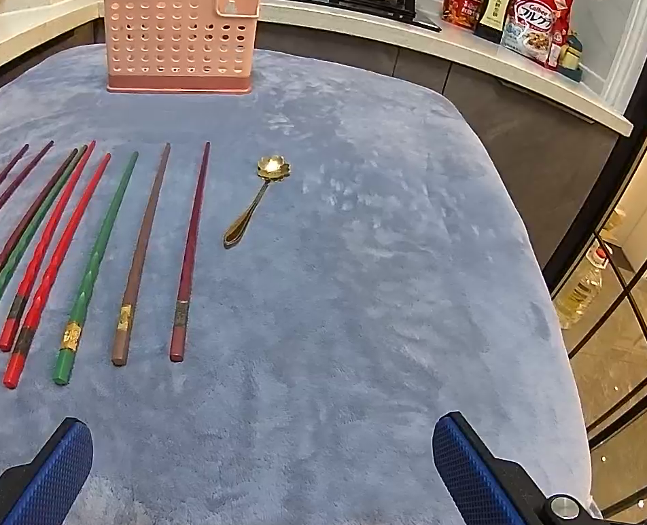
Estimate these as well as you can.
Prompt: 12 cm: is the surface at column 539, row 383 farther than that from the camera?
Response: Yes

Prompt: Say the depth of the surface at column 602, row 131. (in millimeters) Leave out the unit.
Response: 888

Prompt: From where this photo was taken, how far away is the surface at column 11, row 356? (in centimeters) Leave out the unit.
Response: 18.9

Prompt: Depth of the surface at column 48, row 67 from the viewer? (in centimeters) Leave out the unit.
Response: 51.4

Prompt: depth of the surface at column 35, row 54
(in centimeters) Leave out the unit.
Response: 57.3

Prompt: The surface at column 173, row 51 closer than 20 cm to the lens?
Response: No

